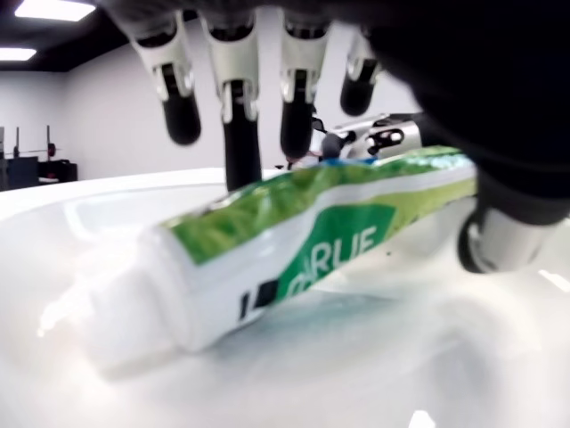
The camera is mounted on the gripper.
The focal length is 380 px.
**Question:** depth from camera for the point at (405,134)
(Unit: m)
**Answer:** 0.154 m

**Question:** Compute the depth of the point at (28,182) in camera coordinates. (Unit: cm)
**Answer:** 354.1 cm

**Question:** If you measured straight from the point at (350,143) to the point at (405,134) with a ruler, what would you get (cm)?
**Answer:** 3.1 cm

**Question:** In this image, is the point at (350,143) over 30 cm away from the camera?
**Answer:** no

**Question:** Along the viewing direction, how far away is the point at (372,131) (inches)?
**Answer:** 6.5 in

